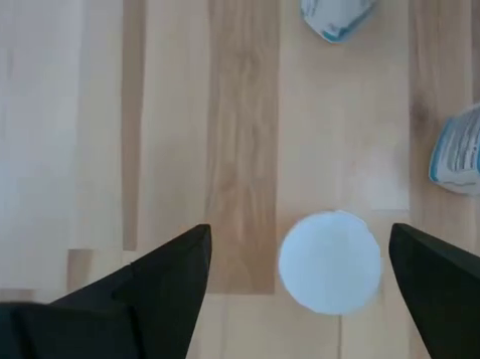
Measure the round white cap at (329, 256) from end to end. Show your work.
Actual size ≈ 4.4 cm
Edges: (329, 211), (329, 314)
Apparent size = 314 - 211 = 103 px
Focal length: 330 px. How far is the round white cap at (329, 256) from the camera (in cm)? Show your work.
Depth = focal length · actual size / apparent size = 330 · 4.4 / 103 = 14.1 cm
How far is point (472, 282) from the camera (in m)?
0.068
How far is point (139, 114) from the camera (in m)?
0.215
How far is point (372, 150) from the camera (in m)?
0.216
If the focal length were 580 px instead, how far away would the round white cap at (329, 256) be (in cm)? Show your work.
Depth = focal length · actual size / apparent size = 580 · 4.4 / 103 = 24.8 cm
